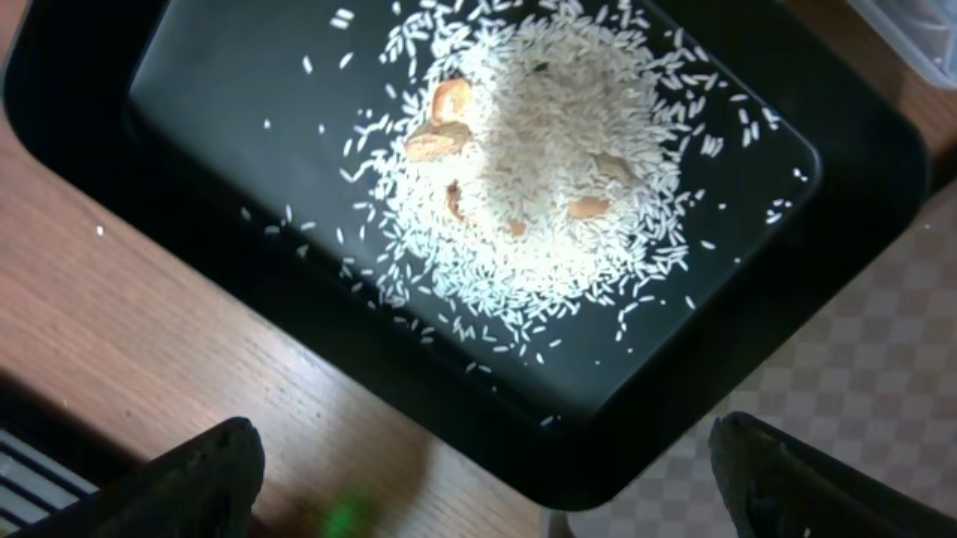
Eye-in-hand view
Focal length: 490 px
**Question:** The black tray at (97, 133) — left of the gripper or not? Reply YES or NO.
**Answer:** YES.

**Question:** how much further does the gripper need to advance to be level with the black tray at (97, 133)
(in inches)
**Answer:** Around 5.0in.

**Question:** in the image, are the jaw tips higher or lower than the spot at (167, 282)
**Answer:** Lower.

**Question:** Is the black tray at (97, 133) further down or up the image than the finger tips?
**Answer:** Up.

